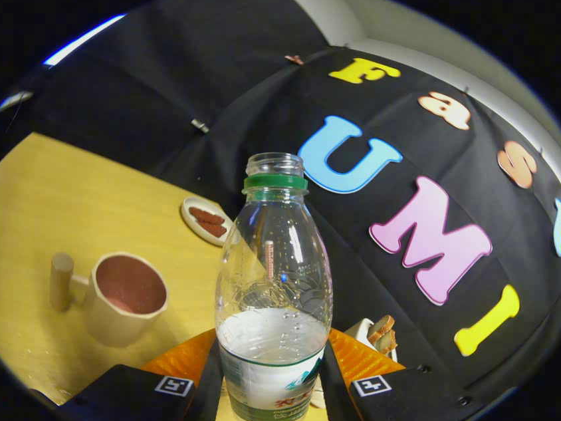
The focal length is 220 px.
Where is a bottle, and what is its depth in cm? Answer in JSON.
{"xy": [272, 286], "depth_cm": 9.3}
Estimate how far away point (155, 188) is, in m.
0.606
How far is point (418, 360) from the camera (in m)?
0.452
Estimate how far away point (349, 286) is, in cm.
58.9
